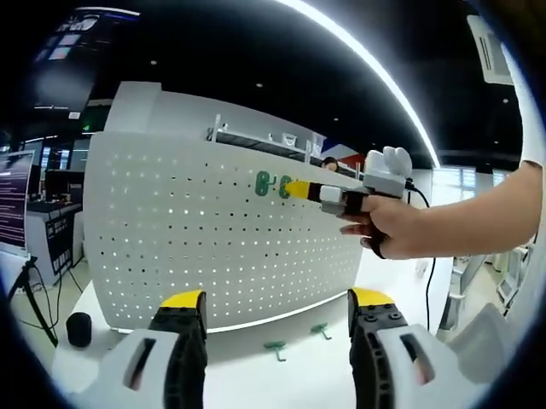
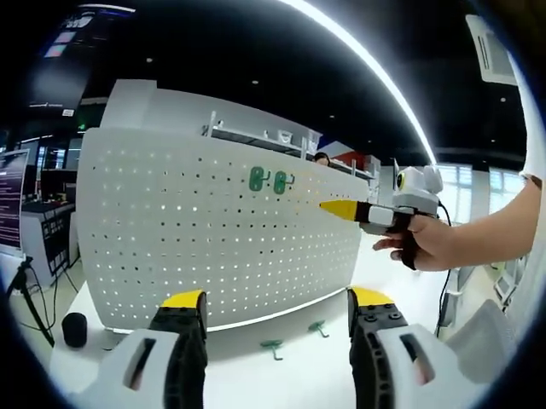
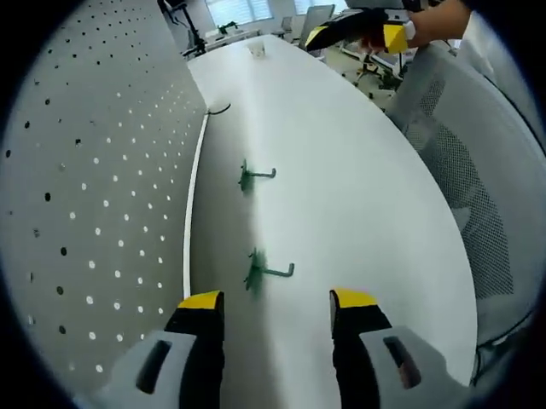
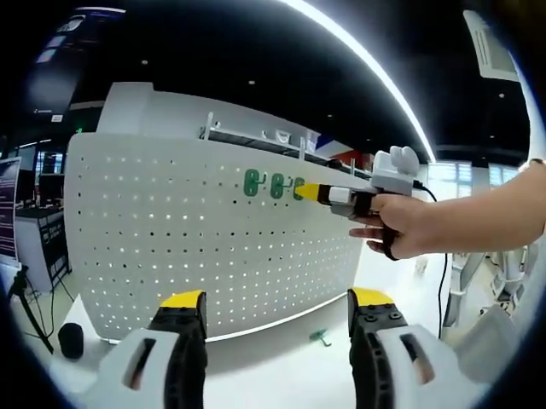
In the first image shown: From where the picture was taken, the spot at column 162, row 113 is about 81.9 inches away.
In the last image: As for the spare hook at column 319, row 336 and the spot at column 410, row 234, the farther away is the spare hook at column 319, row 336.
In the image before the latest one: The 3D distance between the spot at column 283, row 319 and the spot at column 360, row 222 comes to 5.1 inches.
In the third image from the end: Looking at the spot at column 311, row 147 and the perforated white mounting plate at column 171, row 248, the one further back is the spot at column 311, row 147.
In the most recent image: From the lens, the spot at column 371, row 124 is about 123.9 inches away.
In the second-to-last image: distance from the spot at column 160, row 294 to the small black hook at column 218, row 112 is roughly 14.8 inches
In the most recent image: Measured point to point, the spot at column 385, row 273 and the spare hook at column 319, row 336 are 21.1 inches apart.
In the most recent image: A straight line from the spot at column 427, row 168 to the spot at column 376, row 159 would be 236.9 inches long.
